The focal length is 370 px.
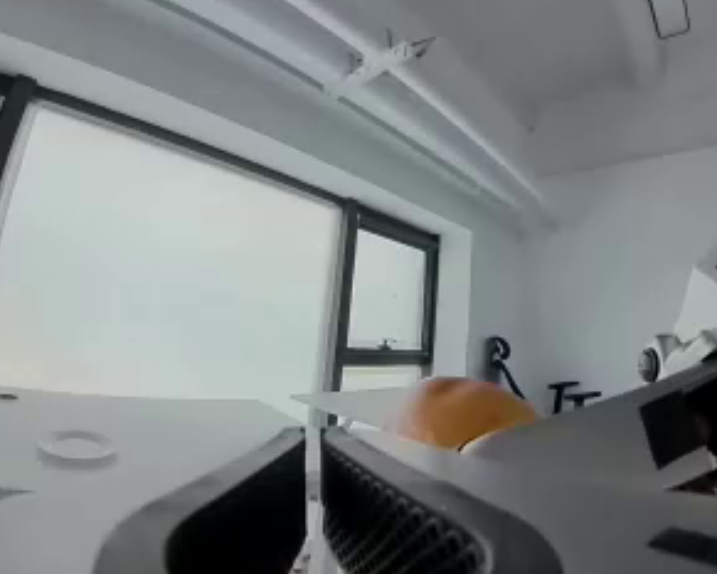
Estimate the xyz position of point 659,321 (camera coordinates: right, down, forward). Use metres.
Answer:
(2.177, 0.293, 2.372)

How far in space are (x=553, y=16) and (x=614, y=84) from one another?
105.8 centimetres

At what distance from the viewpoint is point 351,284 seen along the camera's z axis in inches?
80.86

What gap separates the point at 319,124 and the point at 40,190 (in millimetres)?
1177

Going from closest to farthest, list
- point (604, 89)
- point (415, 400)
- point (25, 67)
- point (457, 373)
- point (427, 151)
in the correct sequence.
point (415, 400) → point (25, 67) → point (427, 151) → point (457, 373) → point (604, 89)

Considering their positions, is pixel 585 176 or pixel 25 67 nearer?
pixel 25 67

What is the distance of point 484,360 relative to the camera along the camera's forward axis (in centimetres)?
264.3

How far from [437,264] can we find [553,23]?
6.382 feet

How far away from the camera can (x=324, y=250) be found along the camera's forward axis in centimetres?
202.2

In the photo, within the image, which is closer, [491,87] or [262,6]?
[262,6]

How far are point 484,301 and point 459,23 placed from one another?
2003 millimetres

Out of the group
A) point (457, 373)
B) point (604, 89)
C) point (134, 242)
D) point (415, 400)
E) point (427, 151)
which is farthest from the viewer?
point (604, 89)

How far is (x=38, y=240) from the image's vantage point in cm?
104.6

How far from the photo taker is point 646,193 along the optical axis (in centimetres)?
248.8

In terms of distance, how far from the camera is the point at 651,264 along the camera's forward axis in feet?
7.999

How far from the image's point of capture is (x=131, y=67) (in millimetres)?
963

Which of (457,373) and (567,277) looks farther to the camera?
(567,277)

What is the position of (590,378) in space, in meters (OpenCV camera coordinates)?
(1.763, 0.716, 2.645)

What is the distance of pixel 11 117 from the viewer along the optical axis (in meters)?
0.871

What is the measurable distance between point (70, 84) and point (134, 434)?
119.3 cm

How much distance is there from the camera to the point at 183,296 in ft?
4.813

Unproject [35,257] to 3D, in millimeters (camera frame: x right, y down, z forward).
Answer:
(-1144, -80, 1044)

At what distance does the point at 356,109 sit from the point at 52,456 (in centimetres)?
161.7
